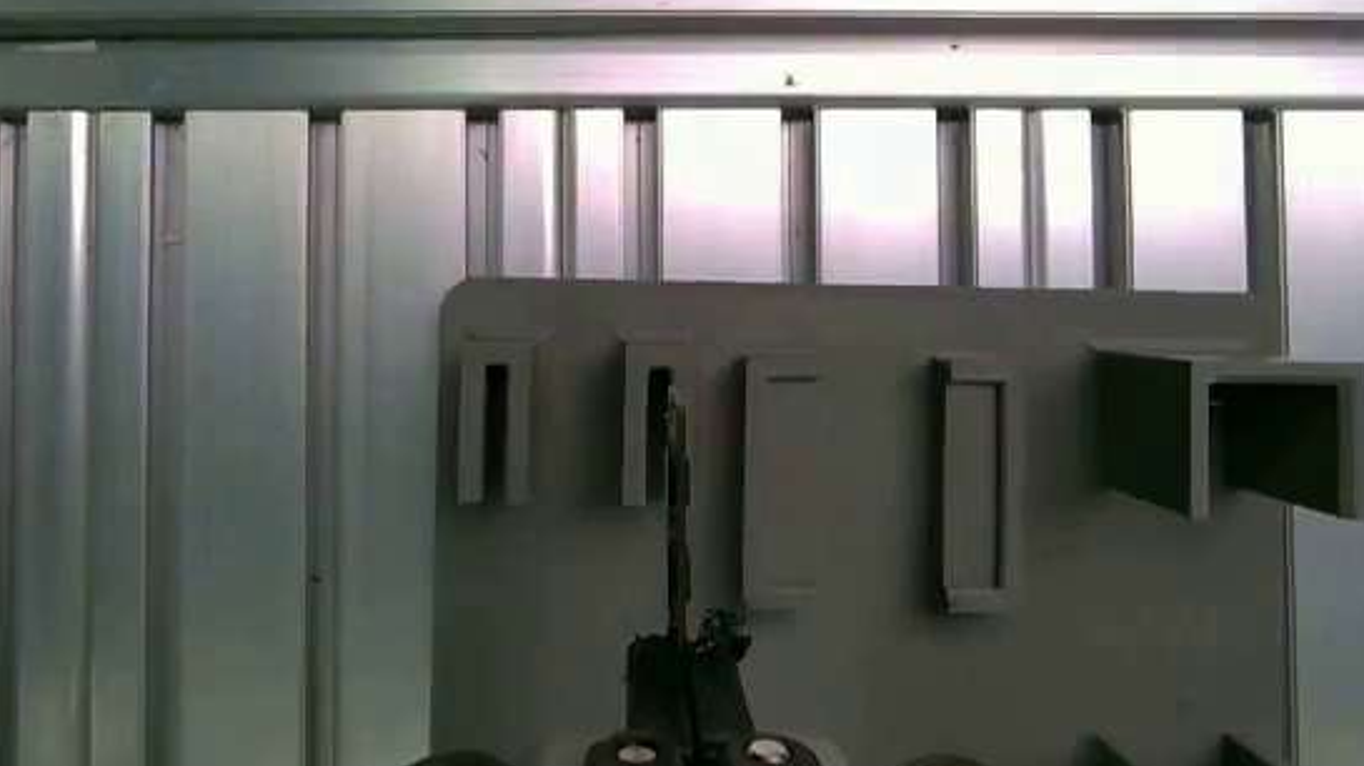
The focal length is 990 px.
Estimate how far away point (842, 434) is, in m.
0.238
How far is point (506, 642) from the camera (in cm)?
23.8
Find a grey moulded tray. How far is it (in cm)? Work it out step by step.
Pixel: (992, 514)
Edge pixels: (435, 552), (1286, 569)
Apparent size = sqrt((1286 - 435)**2 + (569 - 552)**2) = 851 px
Actual size ~ 20.8 cm
Distance = focal length * actual size / apparent size = 990 * 20.8 / 851 = 24.2 cm
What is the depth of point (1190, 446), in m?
0.202
